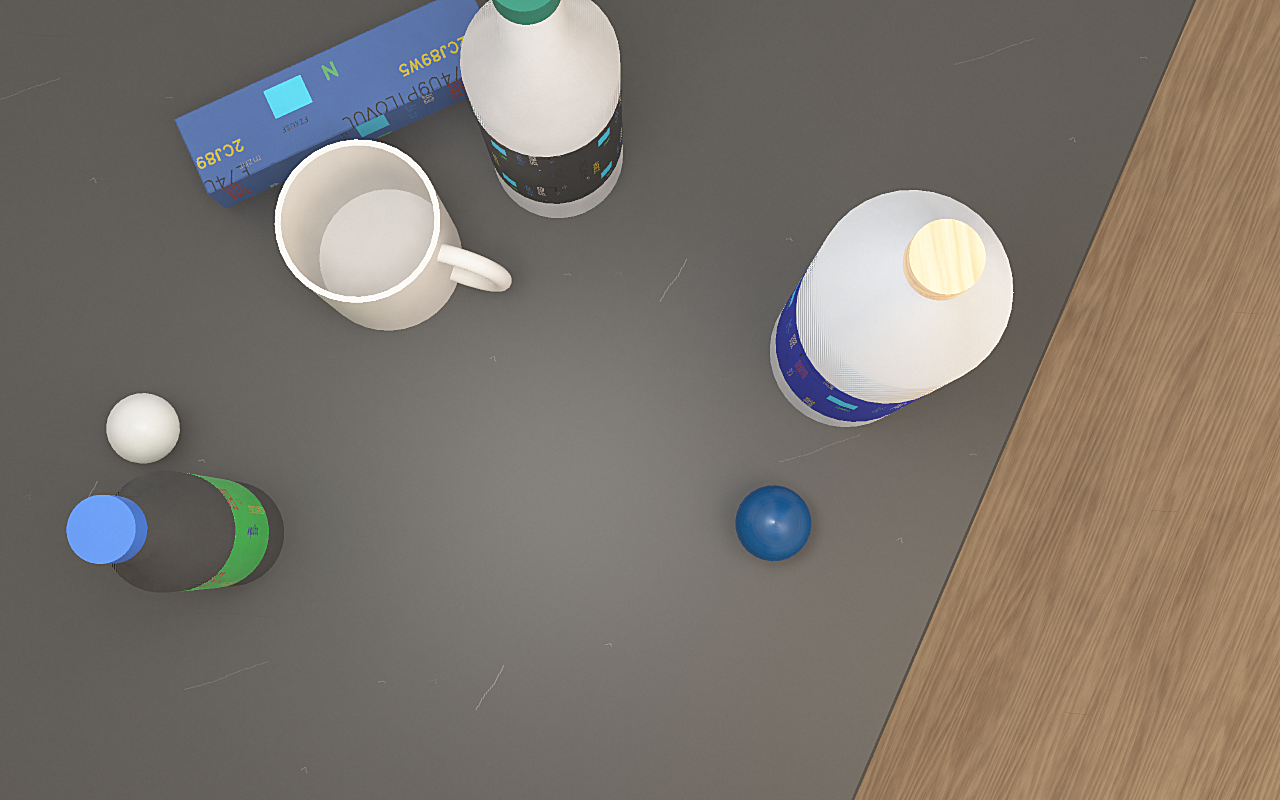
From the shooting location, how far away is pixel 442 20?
36.35 inches

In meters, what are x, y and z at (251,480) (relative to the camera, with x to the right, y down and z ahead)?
(-0.224, 0.046, 0.940)

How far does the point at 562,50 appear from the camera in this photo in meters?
0.723

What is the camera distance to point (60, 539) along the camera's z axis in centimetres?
93.7

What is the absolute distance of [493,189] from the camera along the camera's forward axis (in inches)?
37.63

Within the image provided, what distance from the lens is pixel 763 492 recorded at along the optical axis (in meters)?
0.907

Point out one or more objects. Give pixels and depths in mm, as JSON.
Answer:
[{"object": "bottle", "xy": [180, 532], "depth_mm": 766}, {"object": "ball", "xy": [773, 523], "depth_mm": 896}]

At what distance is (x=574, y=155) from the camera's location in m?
0.814

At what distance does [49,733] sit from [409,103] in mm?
412

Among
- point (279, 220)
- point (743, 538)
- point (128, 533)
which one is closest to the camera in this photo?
point (128, 533)

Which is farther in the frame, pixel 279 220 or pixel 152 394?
pixel 152 394

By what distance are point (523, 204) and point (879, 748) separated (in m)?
1.065

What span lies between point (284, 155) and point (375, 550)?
230 millimetres

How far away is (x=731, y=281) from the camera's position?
951 millimetres

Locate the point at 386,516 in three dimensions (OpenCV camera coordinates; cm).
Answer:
(-14.6, 6.7, 93.8)

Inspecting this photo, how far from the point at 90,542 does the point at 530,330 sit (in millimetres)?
315

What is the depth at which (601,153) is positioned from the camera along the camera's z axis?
2.780 feet

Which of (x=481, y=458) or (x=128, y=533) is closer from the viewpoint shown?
(x=128, y=533)
